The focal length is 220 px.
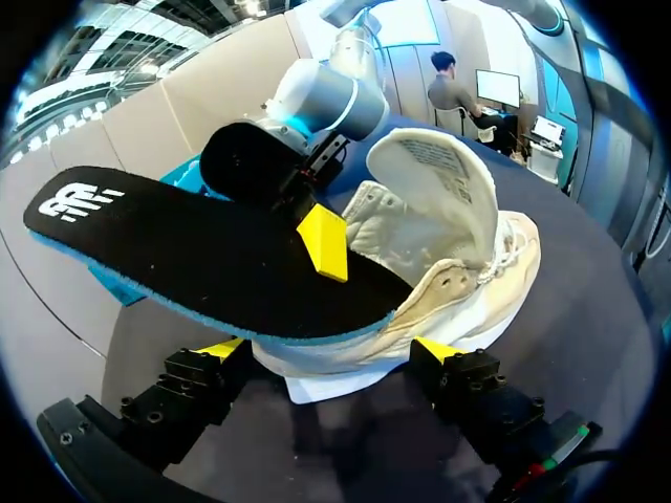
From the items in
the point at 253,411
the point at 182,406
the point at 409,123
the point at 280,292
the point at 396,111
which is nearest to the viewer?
the point at 182,406

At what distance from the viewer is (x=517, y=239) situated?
0.459ft

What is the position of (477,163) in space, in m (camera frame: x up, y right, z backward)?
(0.037, 0.058, -0.069)

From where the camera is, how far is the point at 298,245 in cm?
11.0

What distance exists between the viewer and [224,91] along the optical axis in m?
1.59

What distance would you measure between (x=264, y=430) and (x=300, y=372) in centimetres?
9.2

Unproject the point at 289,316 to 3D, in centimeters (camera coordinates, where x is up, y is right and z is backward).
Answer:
(-2.1, -1.5, -7.5)

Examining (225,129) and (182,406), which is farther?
(225,129)

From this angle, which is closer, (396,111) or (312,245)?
(312,245)

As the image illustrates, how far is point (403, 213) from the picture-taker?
0.14 metres

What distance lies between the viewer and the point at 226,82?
1523 millimetres

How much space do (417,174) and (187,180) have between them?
0.36 meters

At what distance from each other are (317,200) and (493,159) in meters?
0.46

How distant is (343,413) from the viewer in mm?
146

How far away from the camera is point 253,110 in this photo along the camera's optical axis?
178.6 cm

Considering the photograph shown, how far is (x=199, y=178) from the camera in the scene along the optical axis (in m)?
0.35

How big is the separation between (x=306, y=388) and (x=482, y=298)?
14.9 cm

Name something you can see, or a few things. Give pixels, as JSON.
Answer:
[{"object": "shoe tongue", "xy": [461, 215]}]
